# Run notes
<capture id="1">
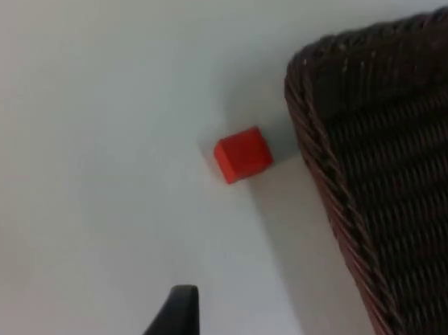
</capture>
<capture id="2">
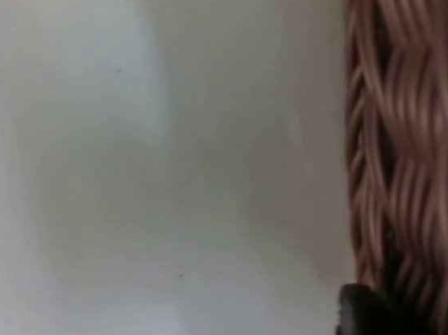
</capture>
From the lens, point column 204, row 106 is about 125 mm away.
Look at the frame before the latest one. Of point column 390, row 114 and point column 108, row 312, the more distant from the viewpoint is point column 390, row 114.
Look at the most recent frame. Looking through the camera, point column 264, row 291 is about 141 mm away.
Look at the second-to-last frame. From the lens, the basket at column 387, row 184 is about 351 mm away.
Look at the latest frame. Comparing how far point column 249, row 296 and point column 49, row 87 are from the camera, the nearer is point column 49, row 87.
